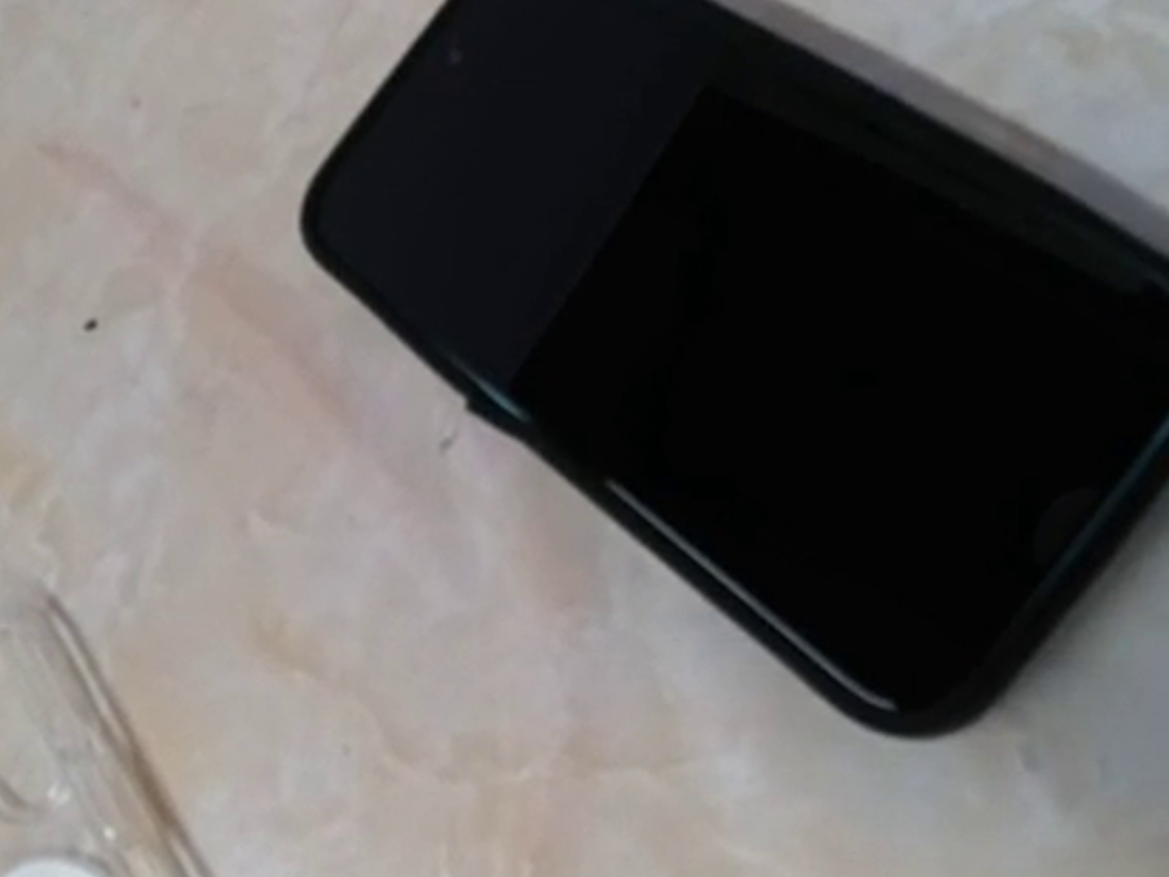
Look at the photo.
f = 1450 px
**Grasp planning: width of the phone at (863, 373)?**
3.0 inches

